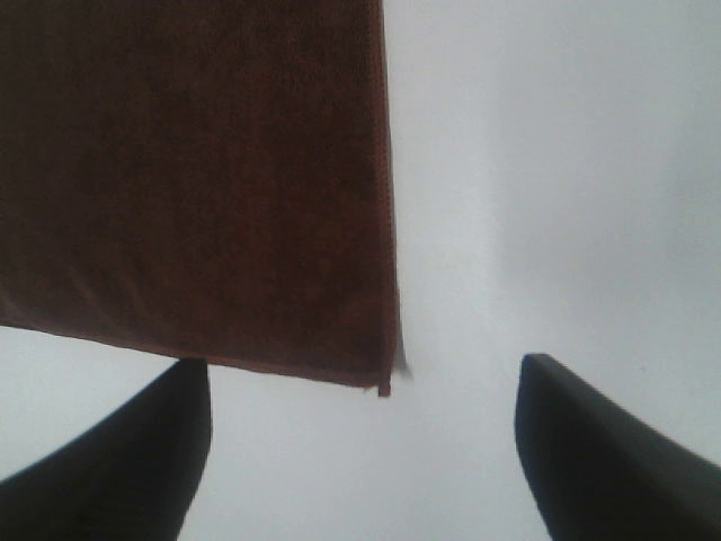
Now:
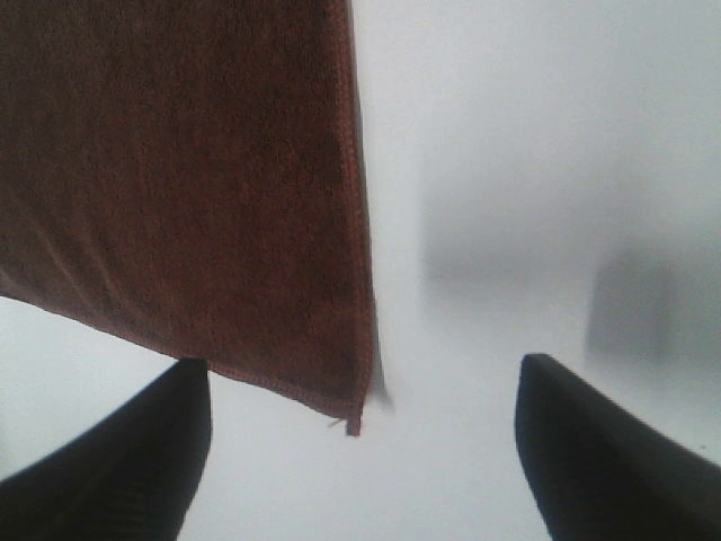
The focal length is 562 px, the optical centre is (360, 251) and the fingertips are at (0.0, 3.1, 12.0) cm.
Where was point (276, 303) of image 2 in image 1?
[310, 300]
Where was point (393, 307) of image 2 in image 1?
[415, 293]
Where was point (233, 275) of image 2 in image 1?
[270, 281]
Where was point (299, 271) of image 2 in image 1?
[333, 271]
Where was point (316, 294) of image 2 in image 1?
[348, 289]
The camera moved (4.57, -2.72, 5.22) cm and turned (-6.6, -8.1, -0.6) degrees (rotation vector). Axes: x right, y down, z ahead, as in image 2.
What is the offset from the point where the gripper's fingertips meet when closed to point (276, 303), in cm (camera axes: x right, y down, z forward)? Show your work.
Same point in image 1: (310, 300)
Lens distortion: small
Corrected for the turn = (310, 300) rotated by (6.6, 8.1, 0.6) degrees = (390, 235)
Disparity in x = 390 - 276 = 114 px
Pixels from centre = 390 - 360 = 30 px
Depth = (focal length * move right - pixels from centre * move ahead) / disparity = (562 * 4.57 - 30 * 5.22) / 114 = (2568.34 - 156.6) / 114 = 2411.74 / 114 = 21.2 cm
Right of the camera = (x - centre x) * depth / focal length = (276 - 360) * 21.2 / 562 = -3.2 cm
Down from the camera = (y - centre y) * depth / focal length = (303 - 251) * 21.2 / 562 = 2.0 cm
Offset = (right, down, depth) - fingertips = (-3.2, 2.0, 21.2) - (0.0, 3.1, 12.0) = (-3.2, -1.1, 9.2) cm
Between the fingers? no
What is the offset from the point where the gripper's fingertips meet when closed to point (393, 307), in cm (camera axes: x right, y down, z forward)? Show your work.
Same point in image 1: (415, 293)
Lens distortion: small
Corrected for the turn = (415, 293) rotated by (6.6, 8.1, 0.6) degrees = (497, 229)
Disparity in x = 497 - 393 = 104 px
Pixels from centre = 497 - 360 = 137 px
Depth = (focal length * move right - pixels from centre * move ahead) / disparity = (562 * 4.57 - 137 * 5.22) / 104 = (2568.34 - 715.14) / 104 = 1853.2 / 104 = 17.8 cm
Right of the camera = (x - centre x) * depth / focal length = (393 - 360) * 17.8 / 562 = 1.0 cm
Down from the camera = (y - centre y) * depth / focal length = (307 - 251) * 17.8 / 562 = 1.8 cm
Offset = (right, down, depth) - fingertips = (1.0, 1.8, 17.8) - (0.0, 3.1, 12.0) = (1.0, -1.3, 5.8) cm
Between the fingers? no
